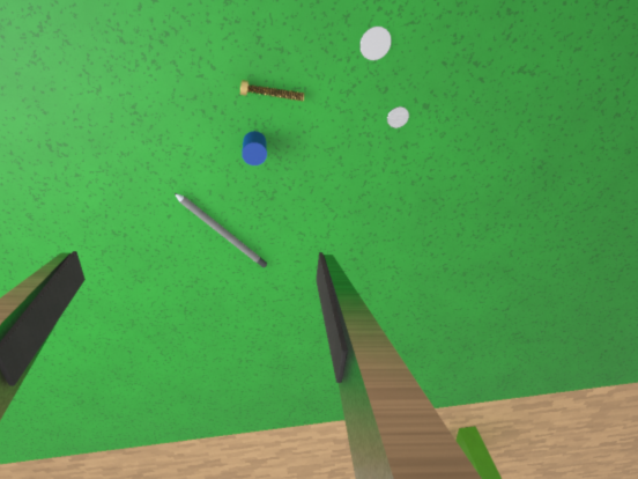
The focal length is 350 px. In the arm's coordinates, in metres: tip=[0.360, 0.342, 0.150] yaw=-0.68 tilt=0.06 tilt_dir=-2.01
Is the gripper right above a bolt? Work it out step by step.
Bolt: pixel (271, 91)
Going straight down, the gripper lands at: (235, 92)
Offset right in the image ≈ 0.030 m
Offset up in the image ≈ 0.004 m
Image right, in the arm's axes = (cos(yaw), sin(yaw)) = (cos(-0.68), sin(-0.68)) = (0.778, -0.629)
Image up, in the arm's axes = (-sin(yaw), cos(yaw)) = (0.629, 0.778)
Move = offset right * image right + offset up * image up = 0.030 * (0.778, -0.629) + 0.004 * (0.629, 0.778) = (0.026, -0.016) m
Target = tip + move = (0.360, 0.342) + (0.026, -0.016) = (0.386, 0.326) m
Distance to move = sqrt(0.026^2 + (-0.016)^2) = 0.031 m
Lined up (within 0.02 m)? 0.031 >= 0.02, so no
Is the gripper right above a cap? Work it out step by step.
Cap: pixel (254, 148)
Going straight down, the gripper lands at: (235, 92)
Offset right in the image ≈ 0.017 m
Offset up in the image ≈ -0.040 m
Image right, in the arm's axes = (cos(yaw), sin(yaw)) = (cos(-0.68), sin(-0.68)) = (0.778, -0.629)
Image up, in the arm's axes = (-sin(yaw), cos(yaw)) = (0.629, 0.778)
Move = offset right * image right + offset up * image up = 0.017 * (0.778, -0.629) + (-0.040) * (0.629, 0.778) = (-0.012, -0.042) m
Target = tip + move = (0.360, 0.342) + (-0.012, -0.042) = (0.348, 0.300) m
Distance to move = sqrt((-0.012)^2 + (-0.042)^2) = 0.044 m
Lined up (within 0.02 m)? 0.044 >= 0.02, so no
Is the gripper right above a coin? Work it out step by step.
Coin: pixel (375, 43)
Going straight down, the gripper lands at: (235, 92)
Offset right in the image ≈ 0.115 m
Offset up in the image ≈ 0.043 m
Image right, in the arm's axes = (cos(yaw), sin(yaw)) = (cos(-0.68), sin(-0.68)) = (0.778, -0.629)
Image up, in the arm's axes = (-sin(yaw), cos(yaw)) = (0.629, 0.778)
Move = offset right * image right + offset up * image up = 0.115 * (0.778, -0.629) + 0.043 * (0.629, 0.778) = (0.117, -0.039) m
Target = tip + move = (0.360, 0.342) + (0.117, -0.039) = (0.477, 0.303) m
Distance to move = sqrt(0.117^2 + (-0.039)^2) = 0.123 m
Lined up (within 0.02 m)? 0.123 >= 0.02, so no
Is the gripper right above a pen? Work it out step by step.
Pen: pixel (221, 229)
Going straight down, the gripper lands at: (235, 92)
Offset right in the image ≈ -0.019 m
Offset up in the image ≈ -0.144 m
Image right, in the arm's axes = (cos(yaw), sin(yaw)) = (cos(-0.68), sin(-0.68)) = (0.778, -0.629)
Image up, in the arm's axes = (-sin(yaw), cos(yaw)) = (0.629, 0.778)
Move = offset right * image right + offset up * image up = -0.019 * (0.778, -0.629) + (-0.144) * (0.629, 0.778) = (-0.105, -0.100) m
Target = tip + move = (0.360, 0.342) + (-0.105, -0.100) = (0.255, 0.242) m
Distance to move = sqrt((-0.105)^2 + (-0.100)^2) = 0.145 m
Lined up (within 0.02 m)? 0.145 >= 0.02, so no
